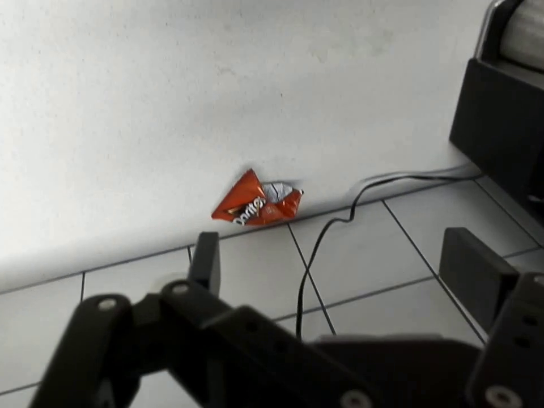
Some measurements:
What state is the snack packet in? Crumpled and torn open
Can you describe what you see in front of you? A crumpled red Doritos packet lies on a white tiled surface against a plain white wall. A thin black cable runs across the tiles towards a dark object on the right. Parts of a black gripper fill the bottom of the view.
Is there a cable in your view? Yes, a thin black cable runs across the tiles.
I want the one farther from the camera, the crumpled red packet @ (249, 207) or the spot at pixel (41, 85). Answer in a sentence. Between the crumpled red packet @ (249, 207) and the spot at pixel (41, 85), the greater distance from the camera belongs to the crumpled red packet @ (249, 207).
